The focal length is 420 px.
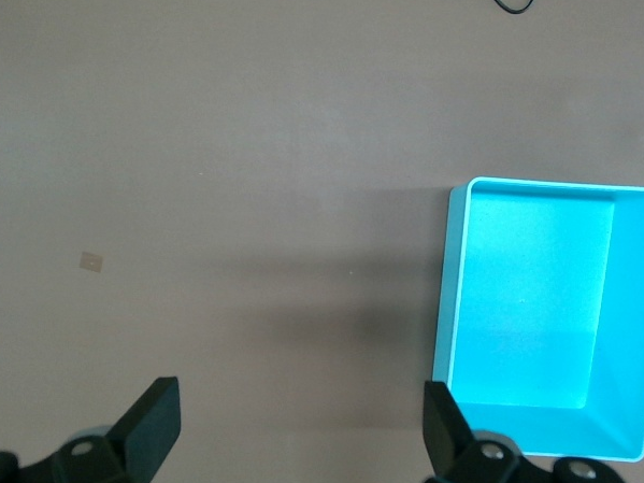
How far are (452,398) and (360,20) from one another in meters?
0.511

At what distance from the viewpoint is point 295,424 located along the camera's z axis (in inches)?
23.01

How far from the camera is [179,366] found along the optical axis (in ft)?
1.898

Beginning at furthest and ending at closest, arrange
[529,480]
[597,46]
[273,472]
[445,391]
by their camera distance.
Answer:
[273,472] → [597,46] → [445,391] → [529,480]

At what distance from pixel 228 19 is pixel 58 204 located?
329 millimetres

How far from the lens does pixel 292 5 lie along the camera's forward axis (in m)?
0.521

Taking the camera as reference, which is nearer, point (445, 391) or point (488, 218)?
point (445, 391)

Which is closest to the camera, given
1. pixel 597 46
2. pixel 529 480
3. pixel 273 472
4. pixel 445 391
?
pixel 529 480

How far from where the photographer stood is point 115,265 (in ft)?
1.851

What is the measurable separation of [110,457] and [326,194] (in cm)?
45.9

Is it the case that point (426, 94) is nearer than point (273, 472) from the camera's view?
Yes

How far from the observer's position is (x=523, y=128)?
53.1cm

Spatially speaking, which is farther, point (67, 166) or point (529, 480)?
point (67, 166)

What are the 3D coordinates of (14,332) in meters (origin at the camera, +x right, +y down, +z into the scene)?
(-0.423, 0.126, 0.579)

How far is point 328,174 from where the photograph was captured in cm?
54.4

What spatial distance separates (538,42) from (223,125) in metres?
0.418

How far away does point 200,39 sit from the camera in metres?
0.528

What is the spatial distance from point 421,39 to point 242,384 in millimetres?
517

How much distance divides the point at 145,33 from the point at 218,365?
1.460 feet

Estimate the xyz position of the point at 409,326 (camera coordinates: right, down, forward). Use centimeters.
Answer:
(11.9, 11.6, 56.5)

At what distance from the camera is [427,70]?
526 millimetres

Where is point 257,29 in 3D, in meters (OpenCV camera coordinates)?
(-0.082, -0.269, 0.525)

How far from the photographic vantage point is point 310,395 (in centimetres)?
57.9
